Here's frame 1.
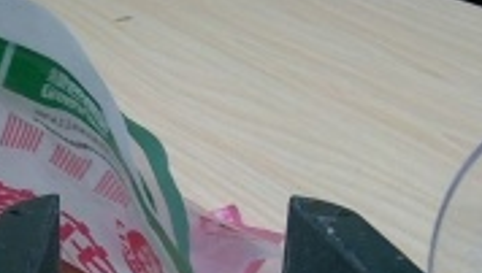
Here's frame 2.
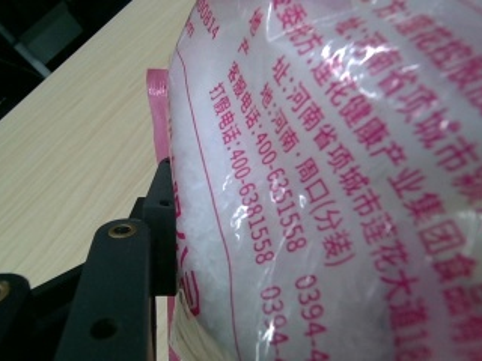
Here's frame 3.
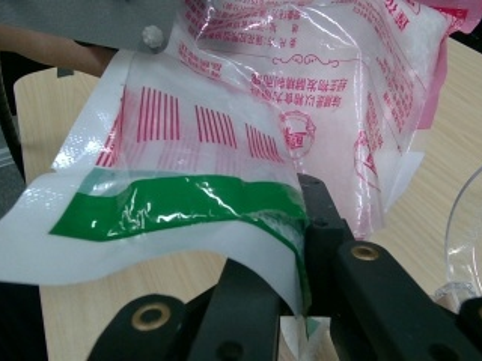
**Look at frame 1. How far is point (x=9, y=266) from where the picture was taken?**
It's 7.2 cm away.

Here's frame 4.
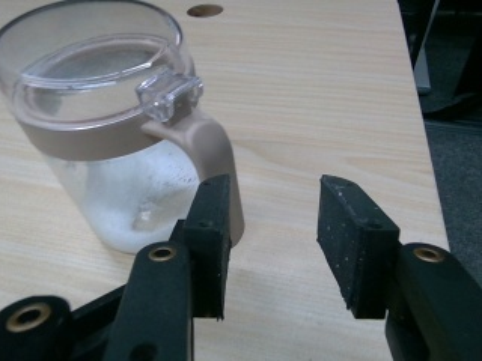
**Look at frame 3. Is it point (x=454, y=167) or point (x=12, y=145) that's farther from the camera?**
Point (x=12, y=145) sits farther back.

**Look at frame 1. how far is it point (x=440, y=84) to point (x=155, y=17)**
Estimated: 23.2 cm.

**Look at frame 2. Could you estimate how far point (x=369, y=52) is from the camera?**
About 6.2 cm.

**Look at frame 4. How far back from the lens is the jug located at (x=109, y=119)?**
The depth is 12.2 cm.

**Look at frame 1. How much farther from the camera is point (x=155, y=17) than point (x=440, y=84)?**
7.7 cm, approximately.

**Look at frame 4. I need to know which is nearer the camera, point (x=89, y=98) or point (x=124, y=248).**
Pretty sure it's point (x=89, y=98).

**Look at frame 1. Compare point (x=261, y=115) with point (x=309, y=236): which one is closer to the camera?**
Pretty sure it's point (x=309, y=236).

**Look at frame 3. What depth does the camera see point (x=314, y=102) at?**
It's about 12.9 cm away.

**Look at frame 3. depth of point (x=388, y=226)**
27.8 cm or so.

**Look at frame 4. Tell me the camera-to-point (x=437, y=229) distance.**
18.9 cm, roughly.

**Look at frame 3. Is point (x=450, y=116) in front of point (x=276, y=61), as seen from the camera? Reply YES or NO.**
NO

